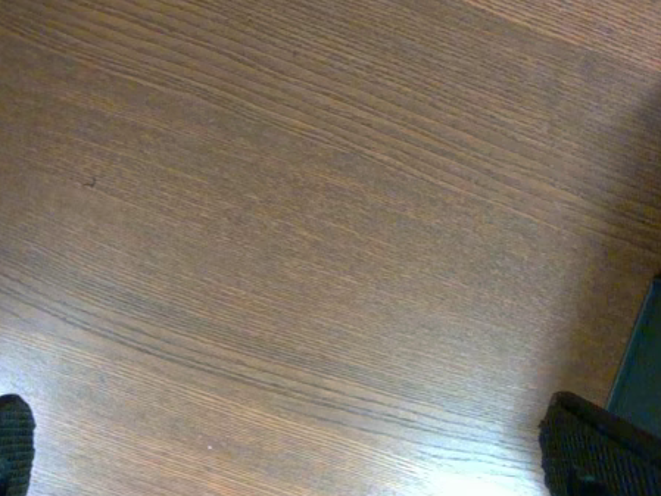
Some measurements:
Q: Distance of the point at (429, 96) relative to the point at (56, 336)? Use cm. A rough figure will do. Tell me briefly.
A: As the crow flies, the point at (56, 336) to the point at (429, 96) is 28 cm.
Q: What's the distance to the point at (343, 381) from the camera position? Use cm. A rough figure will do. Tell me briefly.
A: In this image, the depth of the point at (343, 381) is roughly 31 cm.
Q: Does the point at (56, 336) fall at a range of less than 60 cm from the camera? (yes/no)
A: yes
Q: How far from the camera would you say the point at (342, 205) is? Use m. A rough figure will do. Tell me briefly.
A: Along the camera's viewing axis, the point at (342, 205) is 0.30 m out.
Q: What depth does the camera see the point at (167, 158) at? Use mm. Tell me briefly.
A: The range from the camera to the point at (167, 158) is 291 mm.
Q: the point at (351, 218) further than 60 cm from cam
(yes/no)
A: no
